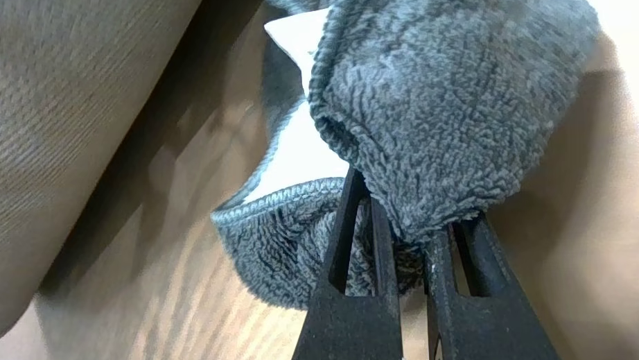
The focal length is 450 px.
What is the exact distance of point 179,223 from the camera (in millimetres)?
273

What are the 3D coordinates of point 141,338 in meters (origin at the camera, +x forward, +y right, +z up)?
(0.309, -0.117, -0.105)

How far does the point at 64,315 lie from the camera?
0.423 m

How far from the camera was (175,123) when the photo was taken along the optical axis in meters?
0.277

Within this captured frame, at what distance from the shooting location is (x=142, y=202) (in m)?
0.310

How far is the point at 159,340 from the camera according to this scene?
0.289 m

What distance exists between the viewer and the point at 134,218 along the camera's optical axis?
1.046 feet

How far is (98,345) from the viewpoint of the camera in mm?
363

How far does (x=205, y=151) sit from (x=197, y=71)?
4.7cm

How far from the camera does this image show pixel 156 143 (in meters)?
0.295

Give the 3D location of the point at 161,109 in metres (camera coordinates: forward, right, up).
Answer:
(0.291, -0.098, 0.044)

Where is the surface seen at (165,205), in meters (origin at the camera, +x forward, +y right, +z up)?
(0.285, -0.093, -0.015)

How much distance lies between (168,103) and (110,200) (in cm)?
11.0

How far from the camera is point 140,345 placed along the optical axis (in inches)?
12.23
